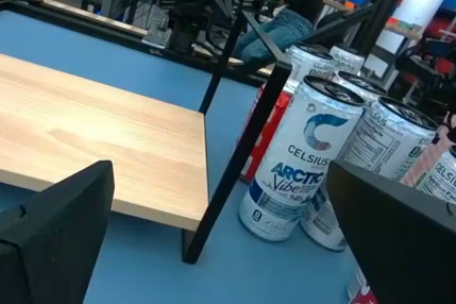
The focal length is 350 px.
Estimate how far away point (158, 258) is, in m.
0.279
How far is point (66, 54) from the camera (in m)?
0.596
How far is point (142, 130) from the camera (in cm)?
35.4
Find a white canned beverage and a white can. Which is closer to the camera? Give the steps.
White canned beverage: pixel (321, 116), depth: about 28.0 cm
White can: pixel (350, 61), depth: about 58.1 cm
Compare the depths: 28.0 < 58.1
Closer to the camera: white canned beverage
